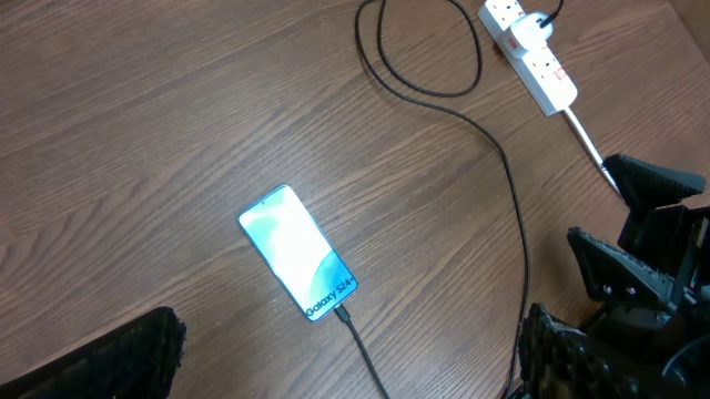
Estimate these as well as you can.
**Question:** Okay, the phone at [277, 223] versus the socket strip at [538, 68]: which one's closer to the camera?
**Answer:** phone

